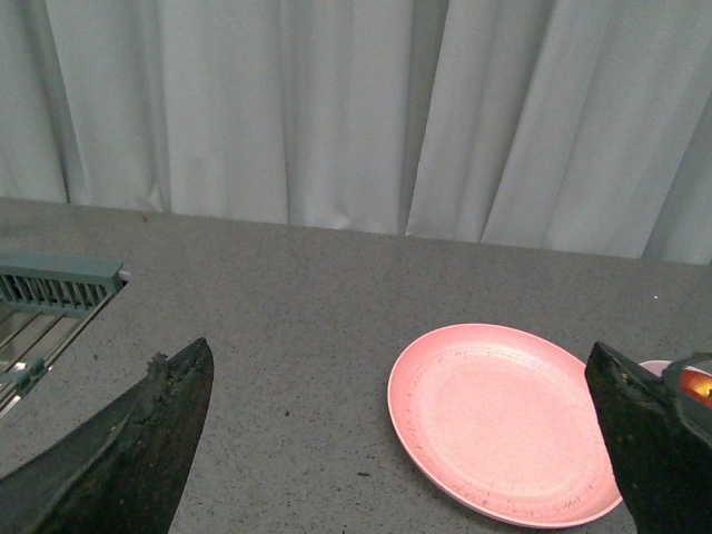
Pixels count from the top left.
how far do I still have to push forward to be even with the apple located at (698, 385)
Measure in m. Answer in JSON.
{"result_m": 0.214}
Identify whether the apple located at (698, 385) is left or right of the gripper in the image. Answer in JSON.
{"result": "right"}
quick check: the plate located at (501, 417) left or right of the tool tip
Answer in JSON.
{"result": "right"}
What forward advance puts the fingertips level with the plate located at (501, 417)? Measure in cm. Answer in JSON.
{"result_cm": 22.4}
